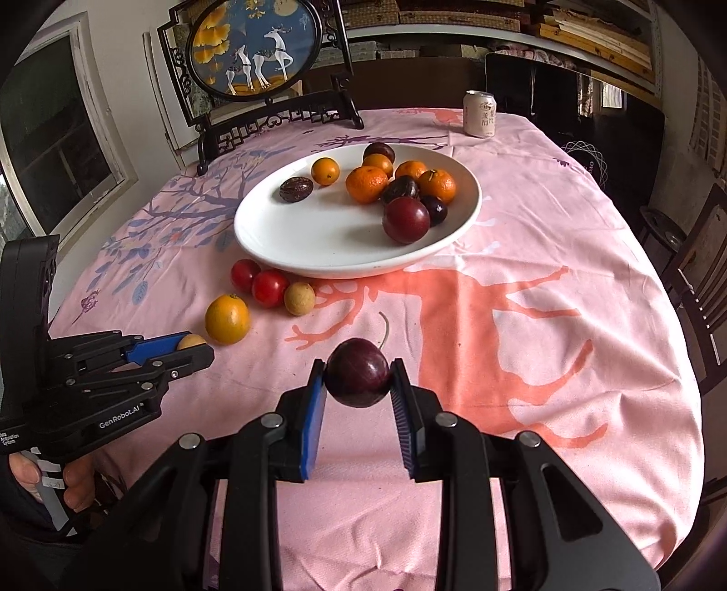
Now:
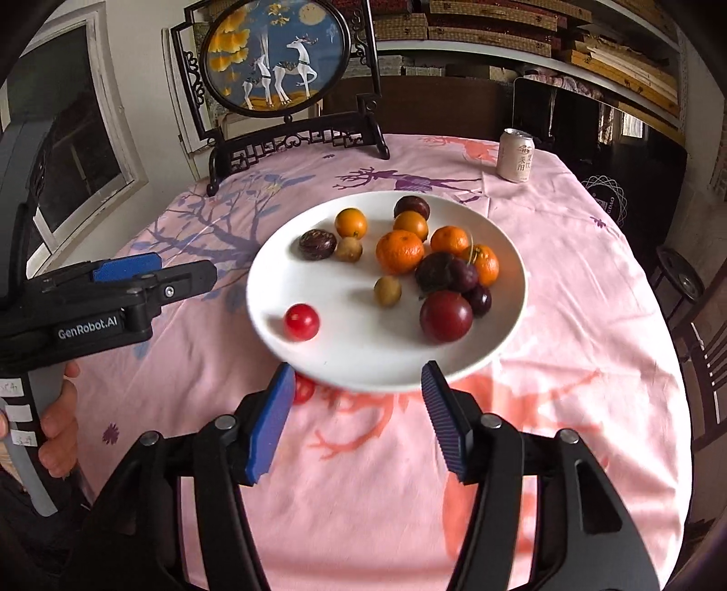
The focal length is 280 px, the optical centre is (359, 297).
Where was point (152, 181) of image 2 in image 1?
[142, 179]
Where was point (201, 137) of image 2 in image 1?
[189, 124]
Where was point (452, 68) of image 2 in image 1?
[425, 49]
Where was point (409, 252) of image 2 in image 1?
[374, 181]
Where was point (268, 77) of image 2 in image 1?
[249, 65]
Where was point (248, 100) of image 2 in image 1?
[231, 87]
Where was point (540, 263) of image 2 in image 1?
[501, 190]
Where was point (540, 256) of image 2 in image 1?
[501, 185]
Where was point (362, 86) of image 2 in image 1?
[337, 69]
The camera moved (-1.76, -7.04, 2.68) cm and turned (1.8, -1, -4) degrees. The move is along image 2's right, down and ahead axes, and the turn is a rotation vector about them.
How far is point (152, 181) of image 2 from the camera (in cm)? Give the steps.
In image 1: (142, 179)
Lens distortion: too large to triangulate
Depth ≈ 103.0 cm
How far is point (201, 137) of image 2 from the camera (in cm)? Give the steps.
In image 1: (189, 124)
Lens distortion: too large to triangulate
Depth ≈ 46.8 cm
